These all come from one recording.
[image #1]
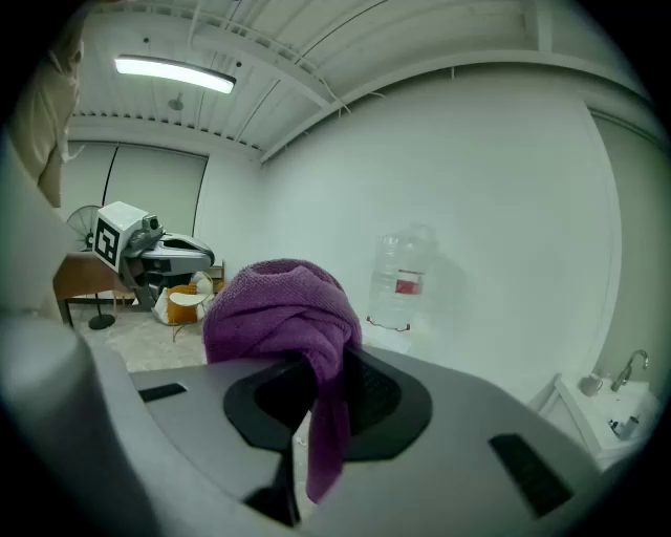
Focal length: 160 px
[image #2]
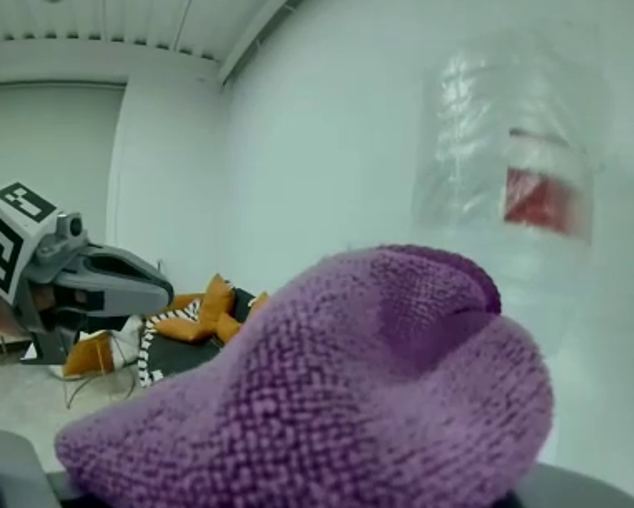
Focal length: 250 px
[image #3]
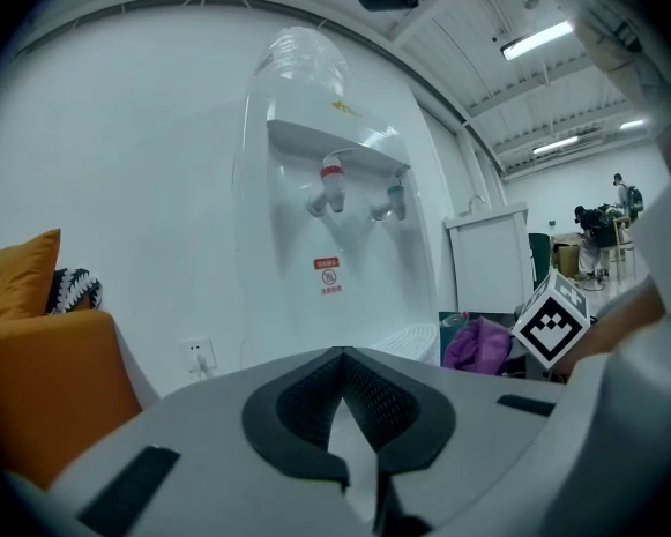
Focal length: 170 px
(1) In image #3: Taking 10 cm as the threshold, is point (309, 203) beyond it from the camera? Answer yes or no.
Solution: yes
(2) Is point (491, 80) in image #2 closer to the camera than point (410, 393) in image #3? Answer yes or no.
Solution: no
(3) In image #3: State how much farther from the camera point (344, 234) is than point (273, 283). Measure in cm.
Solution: 7.6 cm
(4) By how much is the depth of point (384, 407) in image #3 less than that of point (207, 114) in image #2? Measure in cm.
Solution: 270.0 cm
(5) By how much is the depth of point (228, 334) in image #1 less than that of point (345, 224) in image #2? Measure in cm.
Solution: 89.2 cm
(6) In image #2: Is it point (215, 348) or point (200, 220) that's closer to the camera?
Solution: point (215, 348)
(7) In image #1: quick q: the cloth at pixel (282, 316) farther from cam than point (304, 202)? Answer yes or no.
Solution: no
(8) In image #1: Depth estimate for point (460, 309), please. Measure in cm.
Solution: 73.6 cm
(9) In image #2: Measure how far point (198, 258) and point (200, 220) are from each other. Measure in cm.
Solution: 40.4 cm
